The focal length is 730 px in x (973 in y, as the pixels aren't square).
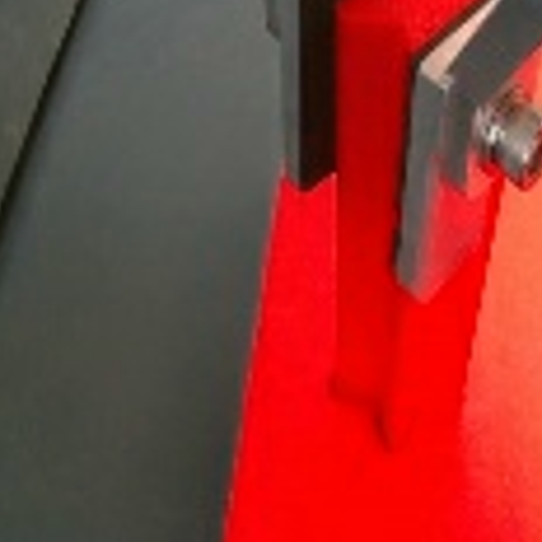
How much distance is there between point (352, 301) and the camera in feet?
0.570

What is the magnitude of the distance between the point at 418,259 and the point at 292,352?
81mm

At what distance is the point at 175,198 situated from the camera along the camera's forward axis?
320mm

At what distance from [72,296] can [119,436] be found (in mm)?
55

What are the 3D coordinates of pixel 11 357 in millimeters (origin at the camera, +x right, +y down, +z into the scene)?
(-98, 25, 285)

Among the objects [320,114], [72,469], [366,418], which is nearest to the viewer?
[320,114]

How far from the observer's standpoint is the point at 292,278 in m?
0.229

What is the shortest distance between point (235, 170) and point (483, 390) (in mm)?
155

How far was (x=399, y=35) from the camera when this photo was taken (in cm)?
13.1

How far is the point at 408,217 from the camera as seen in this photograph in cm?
13.8

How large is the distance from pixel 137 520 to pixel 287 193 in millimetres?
97

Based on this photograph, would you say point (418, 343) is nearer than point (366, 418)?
Yes

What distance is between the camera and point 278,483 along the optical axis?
19.4 cm

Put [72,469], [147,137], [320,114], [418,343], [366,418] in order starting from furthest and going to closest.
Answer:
[147,137] → [72,469] → [366,418] → [418,343] → [320,114]

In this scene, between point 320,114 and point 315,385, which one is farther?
point 315,385

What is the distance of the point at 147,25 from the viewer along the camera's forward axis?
14.96 inches

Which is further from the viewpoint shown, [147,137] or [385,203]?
[147,137]

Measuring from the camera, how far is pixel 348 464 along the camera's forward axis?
19.5 cm

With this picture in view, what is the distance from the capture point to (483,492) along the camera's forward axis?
187 millimetres

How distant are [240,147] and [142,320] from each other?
0.260 ft

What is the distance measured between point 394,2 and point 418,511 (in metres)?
0.099

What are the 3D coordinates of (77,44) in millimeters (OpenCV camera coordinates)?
(-95, -83, 377)

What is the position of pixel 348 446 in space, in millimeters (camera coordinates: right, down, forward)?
(21, 36, 198)
